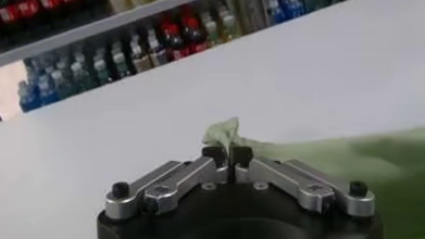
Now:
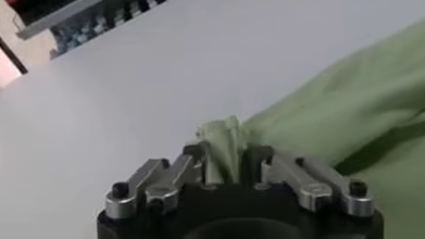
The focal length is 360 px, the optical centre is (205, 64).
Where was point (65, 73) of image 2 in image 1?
[42, 133]
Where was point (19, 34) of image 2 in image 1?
out of view
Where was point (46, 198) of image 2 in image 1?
out of view
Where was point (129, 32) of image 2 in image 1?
[120, 95]
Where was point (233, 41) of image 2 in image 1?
[241, 135]
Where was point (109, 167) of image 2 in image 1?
out of view
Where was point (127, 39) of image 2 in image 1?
[117, 104]
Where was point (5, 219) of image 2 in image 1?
out of view
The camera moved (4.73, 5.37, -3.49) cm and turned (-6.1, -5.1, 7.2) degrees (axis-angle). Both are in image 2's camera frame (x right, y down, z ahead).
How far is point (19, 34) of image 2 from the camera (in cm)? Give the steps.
Match in image 1: out of view, so can't triangulate
Depth ≈ 130.6 cm
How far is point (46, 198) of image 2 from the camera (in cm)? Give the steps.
Match in image 1: out of view, so can't triangulate
Depth ≈ 34.3 cm
